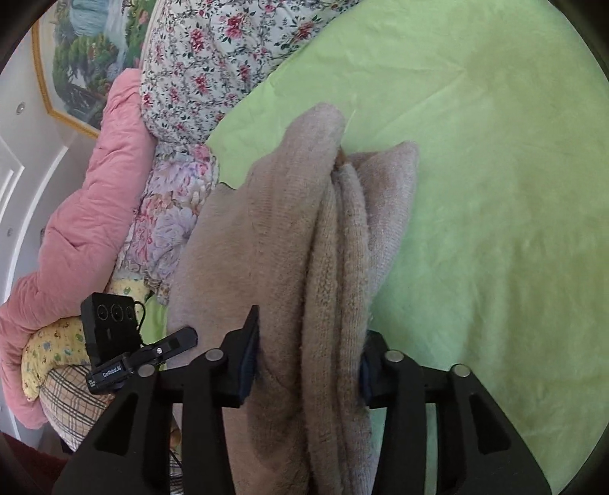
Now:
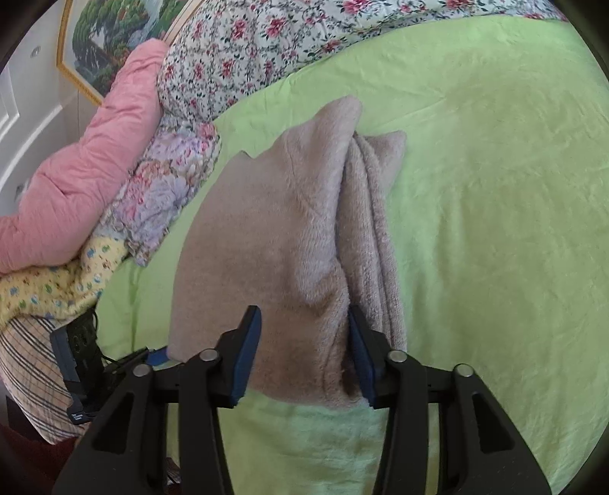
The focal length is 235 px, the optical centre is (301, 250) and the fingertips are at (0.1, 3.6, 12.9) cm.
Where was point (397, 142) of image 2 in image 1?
[403, 168]
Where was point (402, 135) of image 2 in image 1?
[410, 150]
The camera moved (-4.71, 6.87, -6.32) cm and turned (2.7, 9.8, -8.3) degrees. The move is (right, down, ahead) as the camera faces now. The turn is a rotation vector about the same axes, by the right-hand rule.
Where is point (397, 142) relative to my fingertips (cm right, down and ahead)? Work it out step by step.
Match in image 1: (403, 168)
Lens distortion: too large to triangulate
Depth by eye ≈ 19.9 cm
Right of the camera ≈ 9.5 cm
Down from the camera ≈ -10.5 cm
From the fingertips = (right, down, depth) − fingertips = (9.5, -10.5, 19.9) − (0.1, 3.6, 12.9) = (9.4, -14.1, 7.0) cm
Between the fingers? no
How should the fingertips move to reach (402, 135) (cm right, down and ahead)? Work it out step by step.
Match in image 1: (410, 150)
Lens distortion: too large to triangulate
Depth by eye ≈ 20.6 cm
Right of the camera ≈ 10.5 cm
Down from the camera ≈ -11.9 cm
From the fingertips = (right, down, depth) − fingertips = (10.5, -11.9, 20.6) − (0.1, 3.6, 12.9) = (10.4, -15.5, 7.7) cm
Between the fingers? no
